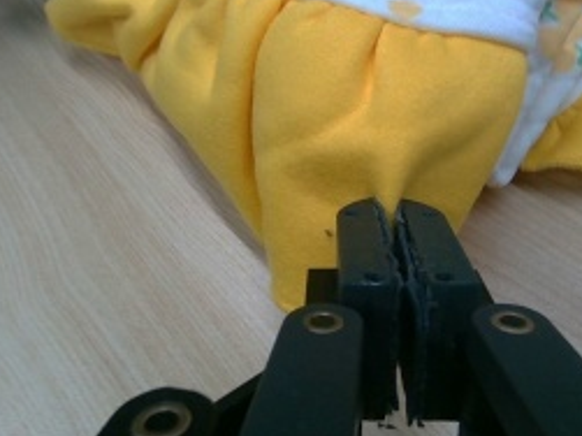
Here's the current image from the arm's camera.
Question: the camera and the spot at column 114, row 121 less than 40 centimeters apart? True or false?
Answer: True

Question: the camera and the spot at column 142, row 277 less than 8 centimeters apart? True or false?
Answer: False

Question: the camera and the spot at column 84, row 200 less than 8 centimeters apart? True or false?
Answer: False

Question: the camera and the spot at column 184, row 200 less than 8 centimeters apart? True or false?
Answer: False

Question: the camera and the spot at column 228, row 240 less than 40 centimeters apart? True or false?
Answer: True

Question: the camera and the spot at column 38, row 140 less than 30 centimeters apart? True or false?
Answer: True

